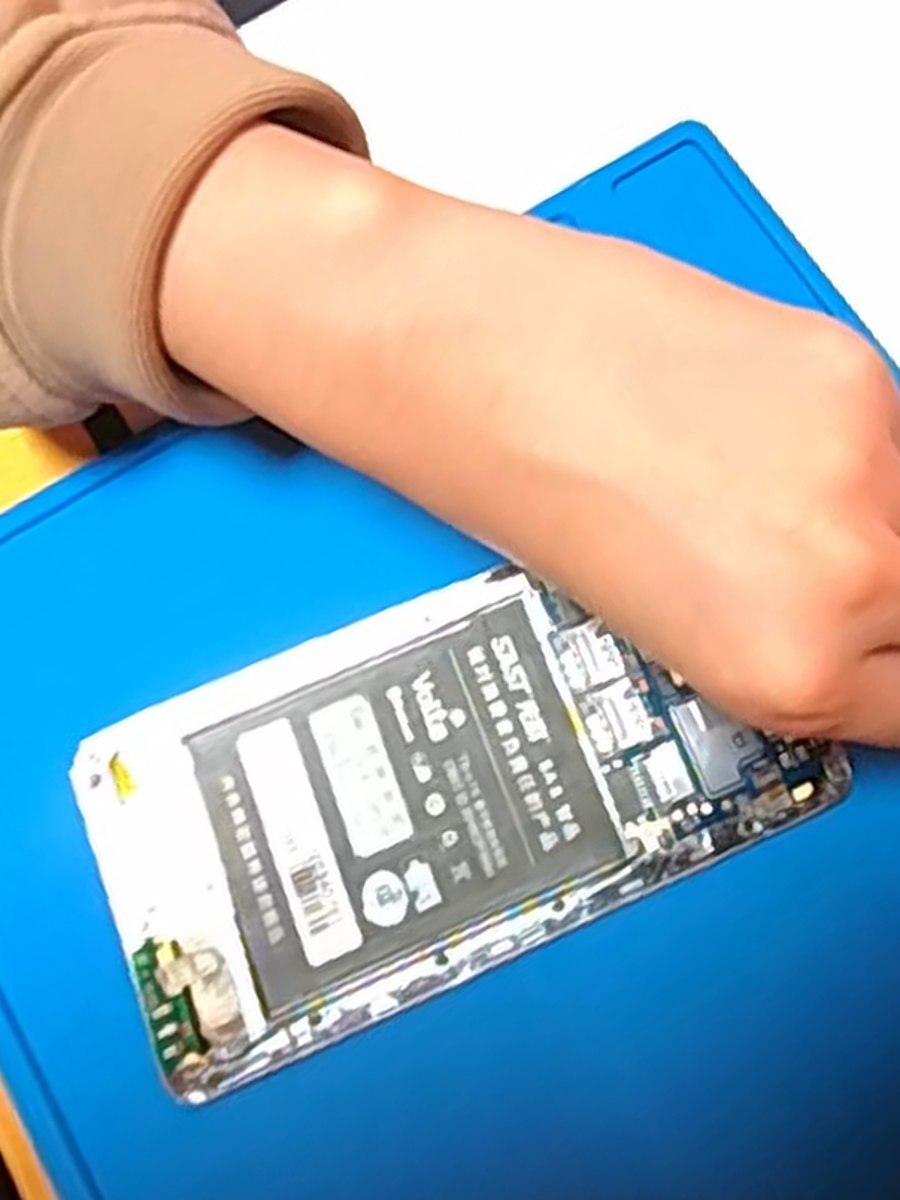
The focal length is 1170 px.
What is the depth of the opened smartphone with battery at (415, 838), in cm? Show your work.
Endpoints: (159, 1069), (842, 759)
Real span ≈ 15.0 cm
Span in pixels = sqrt((842 - 159)^2 + (1069 - 759)^2) = 750 px
Depth = focal length * real span / span in pixels = 1170 * 15.0 / 750 = 23.4 cm
